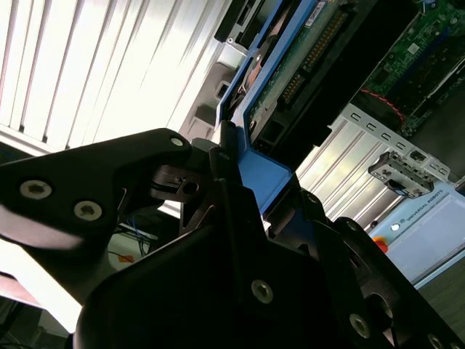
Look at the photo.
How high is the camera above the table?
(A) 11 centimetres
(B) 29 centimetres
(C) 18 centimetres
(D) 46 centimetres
(D) 46 centimetres
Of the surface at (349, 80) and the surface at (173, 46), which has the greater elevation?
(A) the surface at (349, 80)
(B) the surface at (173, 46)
(A) the surface at (349, 80)
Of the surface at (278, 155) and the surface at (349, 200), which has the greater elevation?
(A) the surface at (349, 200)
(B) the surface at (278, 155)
(B) the surface at (278, 155)
